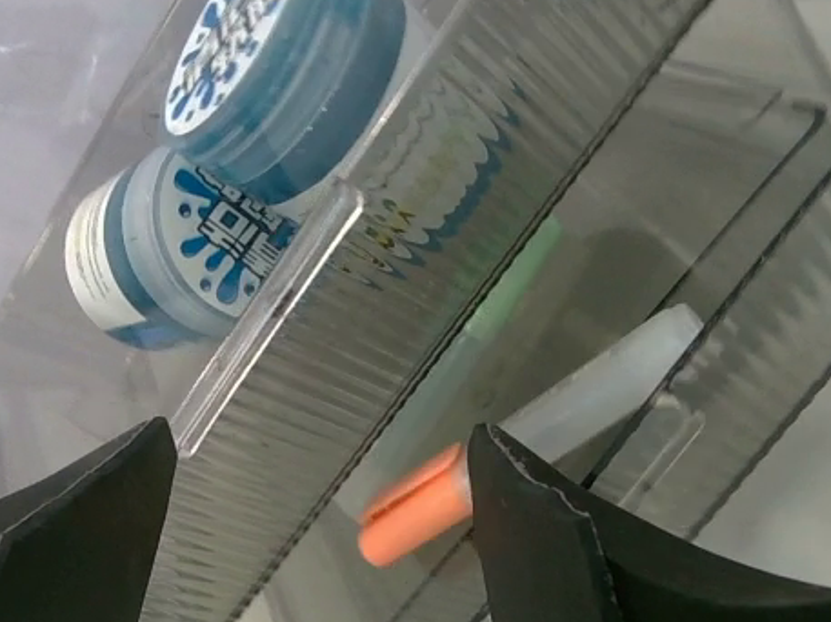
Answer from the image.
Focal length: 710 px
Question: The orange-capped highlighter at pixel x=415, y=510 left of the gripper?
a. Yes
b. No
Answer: b

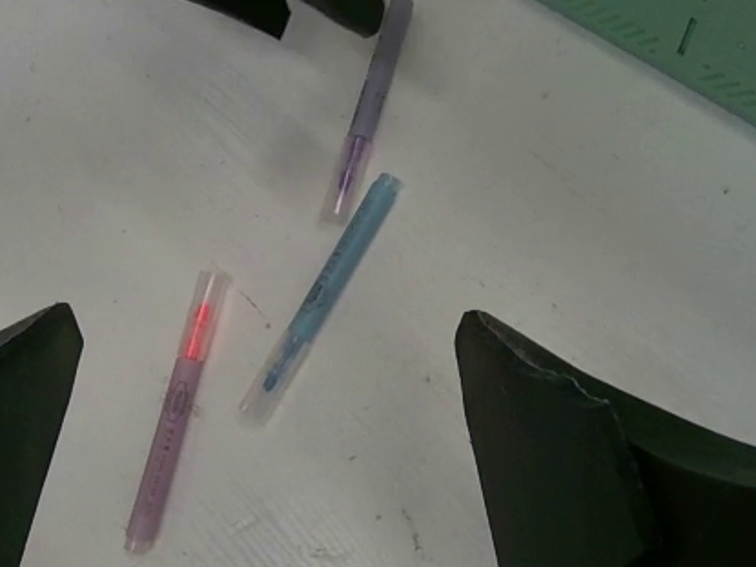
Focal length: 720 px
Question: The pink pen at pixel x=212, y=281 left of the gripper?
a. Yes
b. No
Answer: a

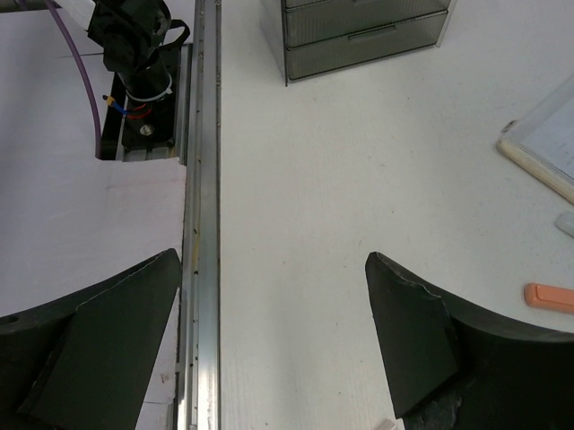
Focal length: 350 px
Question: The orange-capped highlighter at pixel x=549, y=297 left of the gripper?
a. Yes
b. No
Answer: b

